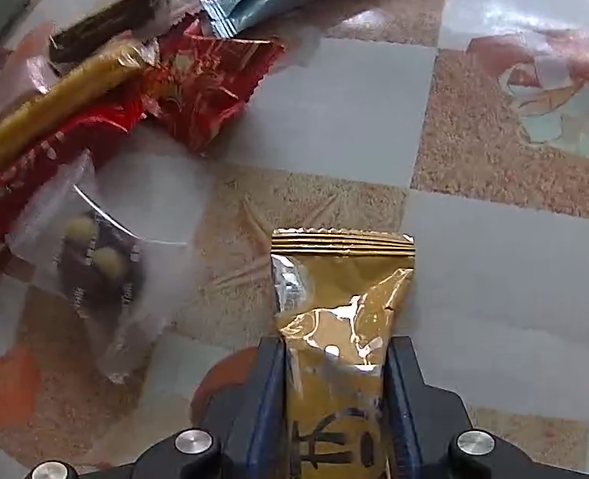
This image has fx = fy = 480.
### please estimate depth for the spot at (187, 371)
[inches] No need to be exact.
approx. 5 in

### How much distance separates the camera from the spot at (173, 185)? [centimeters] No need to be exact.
approx. 17 cm

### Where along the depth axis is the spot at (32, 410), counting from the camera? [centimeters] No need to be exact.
approx. 14 cm

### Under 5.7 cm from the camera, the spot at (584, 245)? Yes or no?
no

